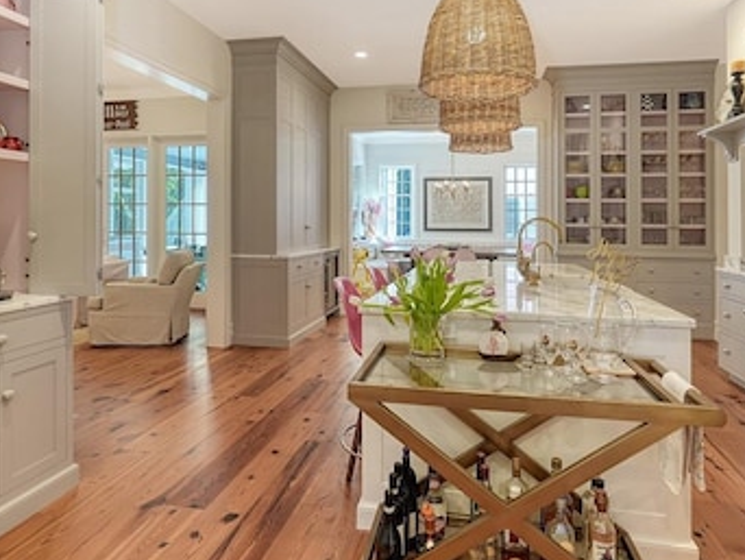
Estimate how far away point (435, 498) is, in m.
1.812
